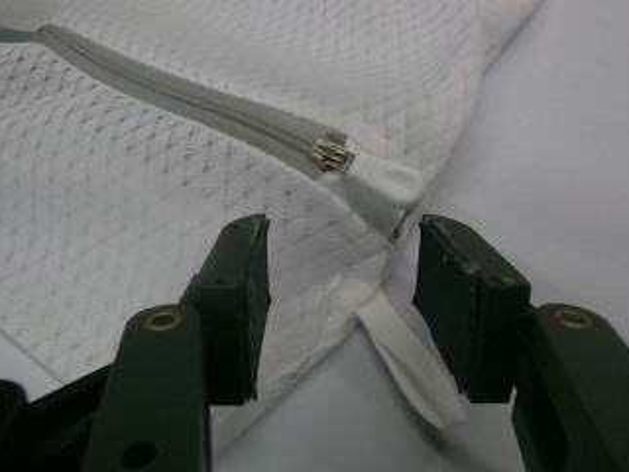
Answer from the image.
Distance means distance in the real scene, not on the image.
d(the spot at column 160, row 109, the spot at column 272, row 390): 93 mm.
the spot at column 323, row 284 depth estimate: 101 mm.
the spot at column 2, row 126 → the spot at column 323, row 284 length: 138 mm.
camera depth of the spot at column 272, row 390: 106 mm.
